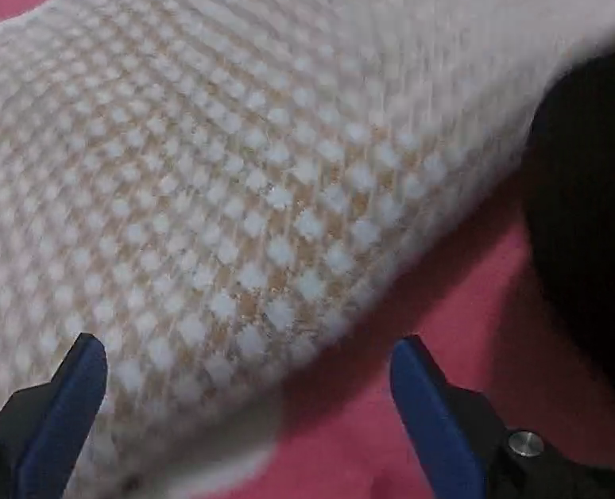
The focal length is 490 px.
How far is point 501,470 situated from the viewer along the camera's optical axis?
74mm

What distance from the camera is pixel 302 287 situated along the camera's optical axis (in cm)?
16.5

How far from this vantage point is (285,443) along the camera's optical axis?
19.3cm

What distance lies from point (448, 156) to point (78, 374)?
0.150m

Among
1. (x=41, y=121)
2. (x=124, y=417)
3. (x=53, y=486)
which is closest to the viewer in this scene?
(x=53, y=486)

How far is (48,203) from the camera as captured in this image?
0.193m

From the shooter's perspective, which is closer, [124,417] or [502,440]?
[502,440]

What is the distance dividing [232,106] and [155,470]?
16.1 centimetres

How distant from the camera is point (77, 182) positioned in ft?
0.644

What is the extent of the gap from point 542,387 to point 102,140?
231mm

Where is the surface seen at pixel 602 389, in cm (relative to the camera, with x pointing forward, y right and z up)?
(19.2, 14.0, -6.7)

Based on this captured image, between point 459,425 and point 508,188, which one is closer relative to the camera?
point 459,425

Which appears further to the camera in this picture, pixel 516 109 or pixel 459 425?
pixel 516 109

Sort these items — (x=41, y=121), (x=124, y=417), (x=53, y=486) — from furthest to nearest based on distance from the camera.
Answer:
(x=41, y=121) → (x=124, y=417) → (x=53, y=486)

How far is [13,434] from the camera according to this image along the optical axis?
7.2cm

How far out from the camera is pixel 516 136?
0.653 feet

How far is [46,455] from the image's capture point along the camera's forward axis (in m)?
0.074

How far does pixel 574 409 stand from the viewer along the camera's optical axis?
0.626ft

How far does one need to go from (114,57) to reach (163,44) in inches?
1.11

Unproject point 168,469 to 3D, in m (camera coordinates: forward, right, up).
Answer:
(0.187, -0.056, -0.095)

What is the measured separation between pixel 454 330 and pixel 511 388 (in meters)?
0.039

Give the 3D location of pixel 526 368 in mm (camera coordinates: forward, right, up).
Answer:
(204, 102, -55)

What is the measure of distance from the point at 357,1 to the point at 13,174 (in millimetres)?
193
